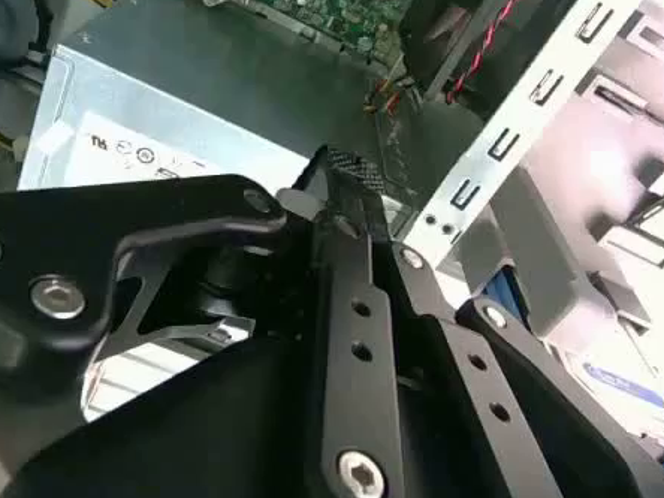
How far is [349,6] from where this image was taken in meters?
0.316

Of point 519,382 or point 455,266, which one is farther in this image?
point 455,266

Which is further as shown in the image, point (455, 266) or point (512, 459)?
point (455, 266)

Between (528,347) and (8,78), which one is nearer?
(528,347)

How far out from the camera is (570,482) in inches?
3.85

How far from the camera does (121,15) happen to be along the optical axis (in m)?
0.233

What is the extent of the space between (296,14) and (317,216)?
226 mm

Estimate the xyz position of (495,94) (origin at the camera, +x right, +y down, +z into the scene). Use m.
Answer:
(0.053, -0.050, 0.192)

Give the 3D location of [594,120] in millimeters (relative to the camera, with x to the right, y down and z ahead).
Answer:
(161, -79, 369)

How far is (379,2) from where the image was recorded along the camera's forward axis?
31.5cm

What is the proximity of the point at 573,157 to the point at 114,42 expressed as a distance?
291 mm

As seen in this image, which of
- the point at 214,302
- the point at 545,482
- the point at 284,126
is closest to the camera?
the point at 545,482

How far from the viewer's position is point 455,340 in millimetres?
99

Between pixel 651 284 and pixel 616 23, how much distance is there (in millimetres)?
322

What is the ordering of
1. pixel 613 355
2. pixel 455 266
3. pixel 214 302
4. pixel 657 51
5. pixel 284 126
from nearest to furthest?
pixel 214 302 < pixel 284 126 < pixel 657 51 < pixel 613 355 < pixel 455 266

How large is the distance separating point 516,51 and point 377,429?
6.00 inches

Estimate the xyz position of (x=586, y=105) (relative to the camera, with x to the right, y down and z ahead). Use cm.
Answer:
(15.5, -8.7, 36.3)

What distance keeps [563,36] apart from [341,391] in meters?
0.145

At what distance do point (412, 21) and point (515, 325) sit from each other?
0.182 m

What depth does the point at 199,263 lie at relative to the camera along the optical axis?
0.344ft

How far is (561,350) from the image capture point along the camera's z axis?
11.36 inches

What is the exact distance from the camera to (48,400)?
0.070 metres

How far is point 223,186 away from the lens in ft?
0.374
